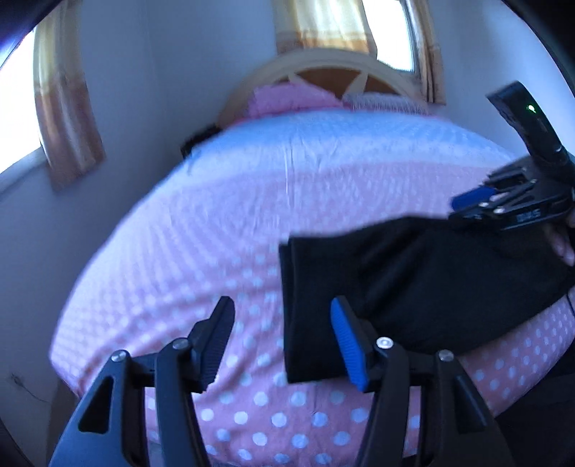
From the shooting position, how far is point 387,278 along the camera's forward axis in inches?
5.49

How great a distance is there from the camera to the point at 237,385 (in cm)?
11.7

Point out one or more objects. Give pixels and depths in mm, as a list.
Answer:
- pink polka-dot bed cover (201, 251): 226 mm
- rounded headboard (323, 68): 1403 mm
- black pants (413, 280): 137 mm

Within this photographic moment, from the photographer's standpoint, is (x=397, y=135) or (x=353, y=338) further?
(x=397, y=135)

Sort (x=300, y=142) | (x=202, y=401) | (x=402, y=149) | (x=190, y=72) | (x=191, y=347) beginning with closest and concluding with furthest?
(x=191, y=347) → (x=202, y=401) → (x=402, y=149) → (x=300, y=142) → (x=190, y=72)

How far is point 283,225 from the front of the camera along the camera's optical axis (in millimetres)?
245

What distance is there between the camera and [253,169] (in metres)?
0.41

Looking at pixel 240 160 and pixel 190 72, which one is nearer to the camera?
pixel 240 160

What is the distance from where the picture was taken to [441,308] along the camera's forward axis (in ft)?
0.38

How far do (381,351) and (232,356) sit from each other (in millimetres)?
102

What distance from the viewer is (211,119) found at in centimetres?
170.4

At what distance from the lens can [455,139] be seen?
0.60m

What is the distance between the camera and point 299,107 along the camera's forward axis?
123.1 cm

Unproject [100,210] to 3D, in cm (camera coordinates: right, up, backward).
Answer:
(-97.6, 20.2, -86.6)

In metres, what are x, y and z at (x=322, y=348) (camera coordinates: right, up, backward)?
(0.023, -0.058, -0.117)

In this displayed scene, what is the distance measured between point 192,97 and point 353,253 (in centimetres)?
215.3

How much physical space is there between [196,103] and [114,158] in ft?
3.35

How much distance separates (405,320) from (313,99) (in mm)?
1519
